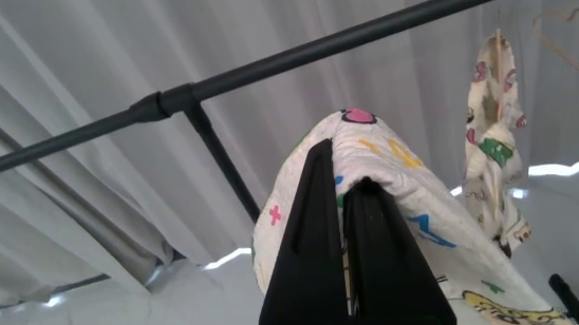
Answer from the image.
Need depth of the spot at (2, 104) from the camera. 115.9cm.
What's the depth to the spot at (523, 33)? 104.0cm.
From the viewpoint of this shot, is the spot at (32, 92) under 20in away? No.
